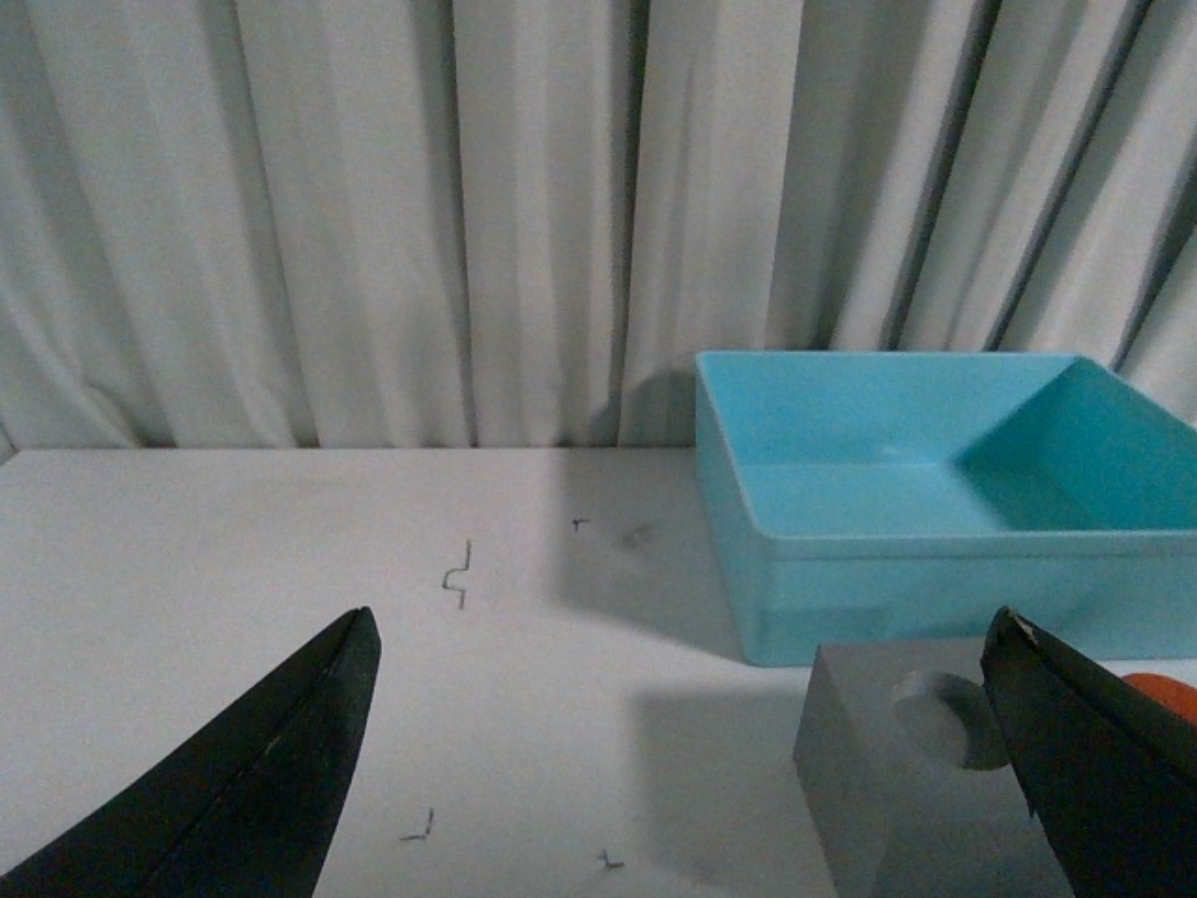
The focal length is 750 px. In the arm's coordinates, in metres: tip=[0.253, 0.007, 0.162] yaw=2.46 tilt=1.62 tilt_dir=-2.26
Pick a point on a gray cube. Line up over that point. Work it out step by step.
Gray cube: pixel (917, 803)
Going straight down, the gripper lands: below the image
Error right in the image ≈ 0.113 m
Error up in the image ≈ 0.100 m
Image right, in the arm's axes = (cos(yaw), sin(yaw)) = (cos(2.46), sin(2.46)) = (-0.777, 0.630)
Image up, in the arm's axes = (-sin(yaw), cos(yaw)) = (-0.630, -0.777)
Move = error right × image right + error up × image up = 0.113 × (-0.777, 0.630) + 0.100 × (-0.630, -0.777) = (-0.151, -0.007) m
Target = tip + move = (0.253, 0.007) + (-0.151, -0.007) = (0.102, 0.000) m
Length of the move = √((-0.151)² + (-0.007)²) = 0.151 m
Lined up already (within 0.02 m)? 0.151 ≥ 0.02, so no
